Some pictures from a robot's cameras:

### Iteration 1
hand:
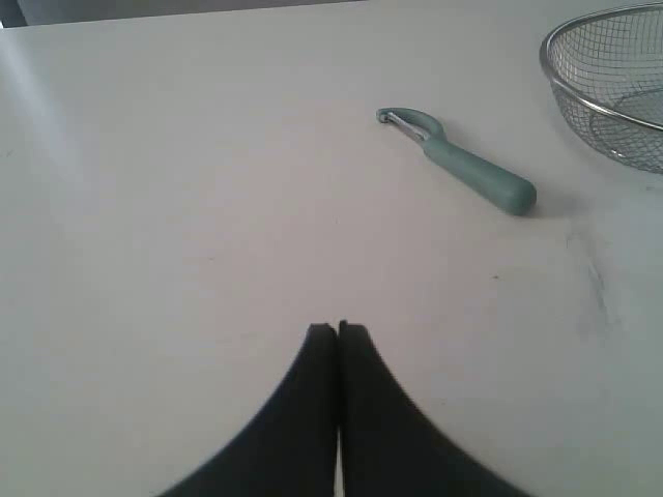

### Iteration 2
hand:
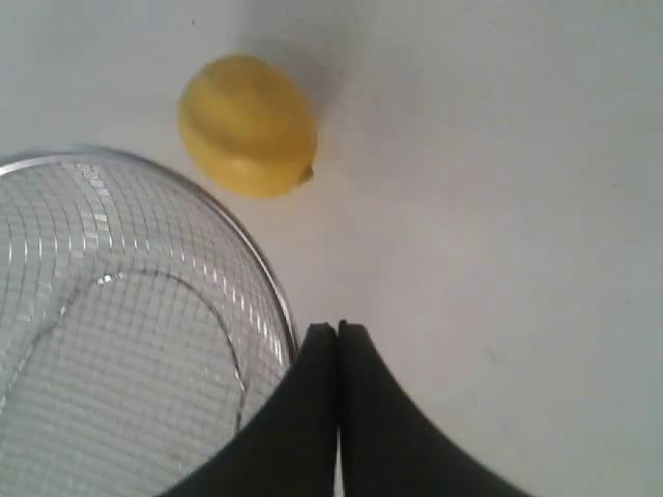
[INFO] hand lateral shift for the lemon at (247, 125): Left: 3.5 cm
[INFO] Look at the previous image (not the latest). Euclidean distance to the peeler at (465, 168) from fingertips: 27.5 cm
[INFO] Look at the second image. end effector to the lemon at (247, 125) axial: 10.7 cm
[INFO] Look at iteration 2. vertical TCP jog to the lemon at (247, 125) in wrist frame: Up: 3.8 cm
